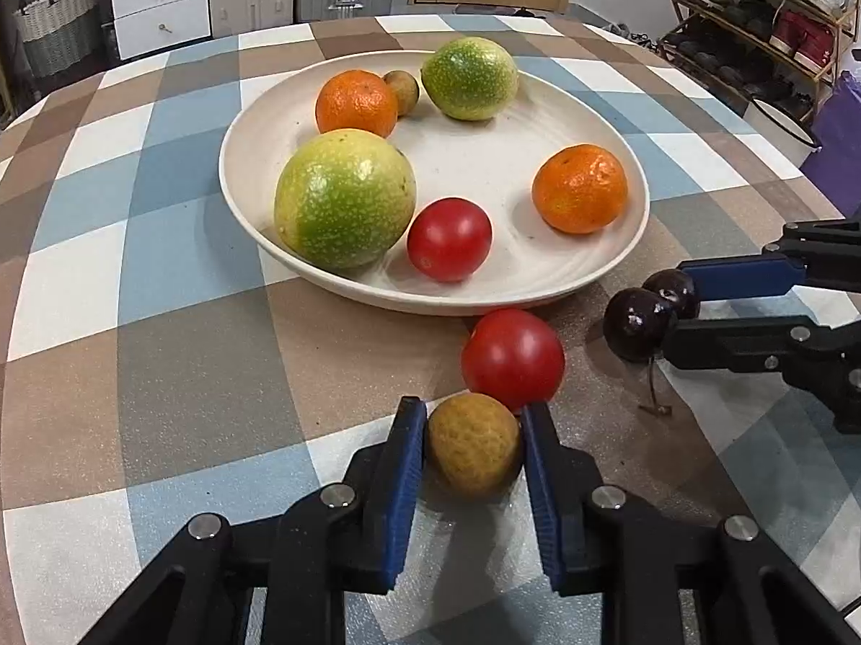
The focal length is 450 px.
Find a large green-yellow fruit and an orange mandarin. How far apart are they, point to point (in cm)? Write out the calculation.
Large green-yellow fruit: pixel (343, 199), depth ≈ 15.7 cm
Orange mandarin: pixel (579, 189), depth ≈ 21.1 cm
Gap across the image ≈ 10.2 cm
Depth gap = 21.1 - 15.7 = 5.4 cm
Straight-line distance = √(gap across the image² + depth gap²) = √(10.2² + 5.4²) = 11.5 cm
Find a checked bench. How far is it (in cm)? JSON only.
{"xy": [125, 350], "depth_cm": 15.1}
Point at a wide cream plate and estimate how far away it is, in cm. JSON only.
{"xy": [557, 289], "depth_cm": 17.2}
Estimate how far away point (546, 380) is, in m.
0.15
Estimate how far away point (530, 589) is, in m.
0.13
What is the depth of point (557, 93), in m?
0.29
